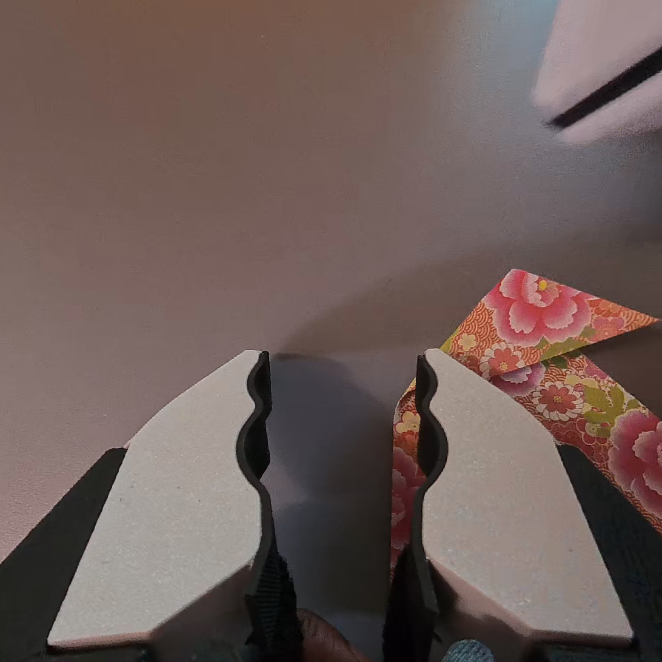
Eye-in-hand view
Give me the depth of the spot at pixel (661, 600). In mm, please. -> 60 mm
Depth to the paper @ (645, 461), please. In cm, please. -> 12.8 cm
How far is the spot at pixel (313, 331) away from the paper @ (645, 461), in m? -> 0.102 m
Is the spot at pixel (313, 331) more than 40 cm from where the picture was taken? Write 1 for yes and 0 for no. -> 0
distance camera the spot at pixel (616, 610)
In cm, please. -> 5.8 cm
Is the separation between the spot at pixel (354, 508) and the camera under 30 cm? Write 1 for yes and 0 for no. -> 1
